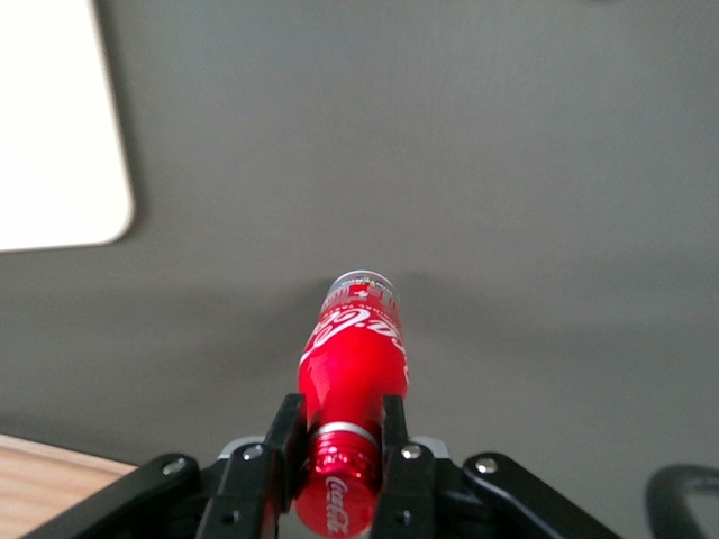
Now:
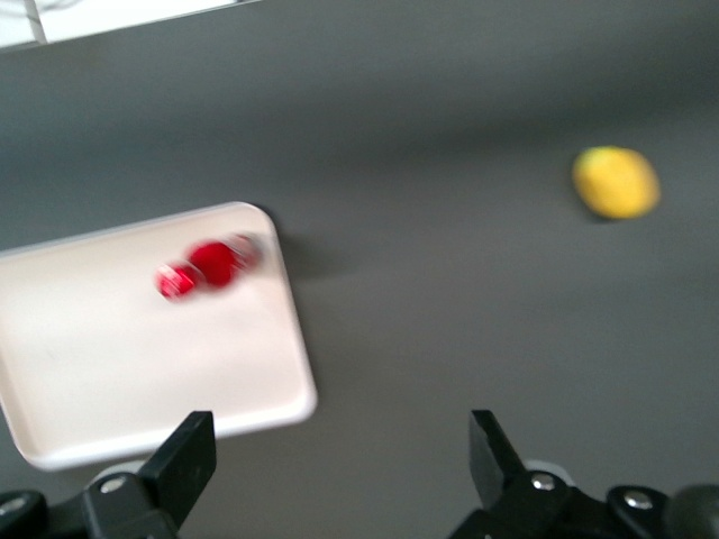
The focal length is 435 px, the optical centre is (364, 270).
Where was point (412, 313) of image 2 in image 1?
[305, 105]
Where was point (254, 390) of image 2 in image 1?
[56, 194]
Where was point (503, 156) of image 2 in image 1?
out of view
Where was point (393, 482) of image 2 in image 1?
[255, 360]
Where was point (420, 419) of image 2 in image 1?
[302, 272]
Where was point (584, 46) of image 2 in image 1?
out of view
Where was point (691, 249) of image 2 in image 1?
out of view
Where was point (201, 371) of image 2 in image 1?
out of view
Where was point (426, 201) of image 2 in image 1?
out of view
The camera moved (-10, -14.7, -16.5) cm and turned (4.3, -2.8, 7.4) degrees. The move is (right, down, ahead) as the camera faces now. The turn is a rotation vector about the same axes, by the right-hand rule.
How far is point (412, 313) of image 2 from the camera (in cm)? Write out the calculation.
In image 1: (305, 105)
Lens distortion: small
Without the rotation = (305, 105) rotated by (-4.3, 2.8, -7.4) degrees = (310, 149)
Parallax in y = 149 - 313 = -164 px
Pixels from centre = 149 - 270 = -121 px
Depth = (focal length × move down - pixels from centre × move ahead) / parallax = (435 × (-14.7) - (-121) × (-16.5)) / (-164) = (-6394.5 - 1996.5) / (-164) = -8391 / (-164) = 51.2 cm
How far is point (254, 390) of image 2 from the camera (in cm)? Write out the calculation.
In image 1: (56, 194)
Lens distortion: small
Without the rotation = (56, 194) rotated by (-4.3, 2.8, -7.4) degrees = (84, 266)
Parallax in x = 84 - 254 = -170 px
Pixels from centre = 84 - 364 = -280 px
Depth = (focal length × move right - pixels from centre × move ahead) / parallax = (435 × (-10) - (-280) × (-16.5)) / (-170) = (-4350 - 4620) / (-170) = -8970 / (-170) = 52.8 cm
